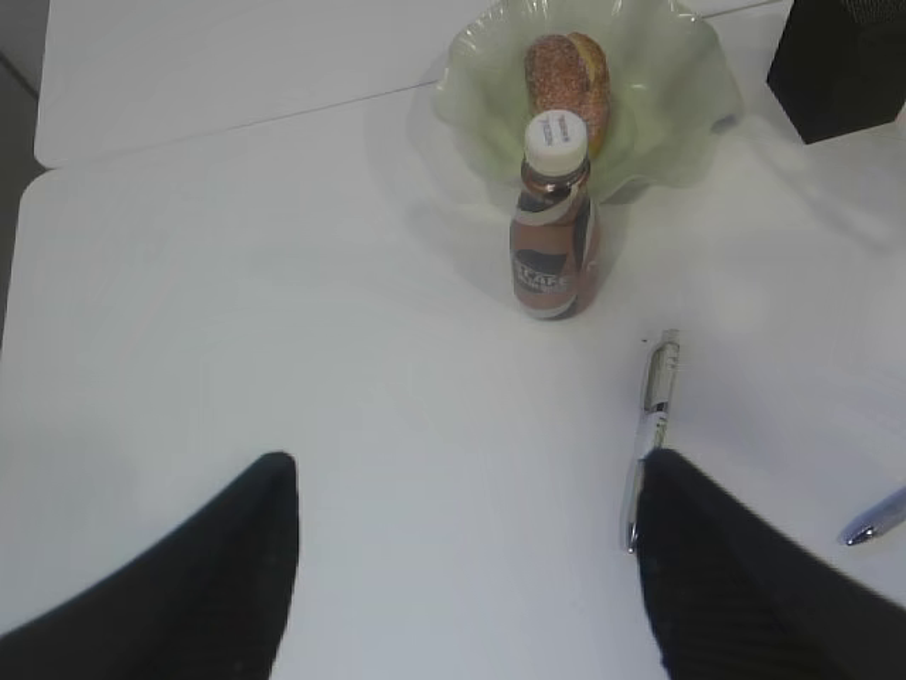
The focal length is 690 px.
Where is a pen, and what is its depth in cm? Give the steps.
Pixel: (666, 357)
Opposite edges: (628, 551), (668, 331)
Apparent span = √((668 - 628)² + (551 - 331)²) = 224 px
Real span ≈ 14.6 cm
Depth = focal length × real span / apparent span = 690 × 14.6 / 224 = 45.0 cm
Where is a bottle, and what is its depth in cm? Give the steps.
Pixel: (555, 233)
Opposite edges: (515, 214), (595, 214)
Apparent span = 595 - 515 = 80 px
Real span ≈ 4.6 cm
Depth = focal length × real span / apparent span = 690 × 4.6 / 80 = 39.7 cm
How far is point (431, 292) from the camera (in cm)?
50.8
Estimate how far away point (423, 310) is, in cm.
50.1
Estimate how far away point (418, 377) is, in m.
0.478
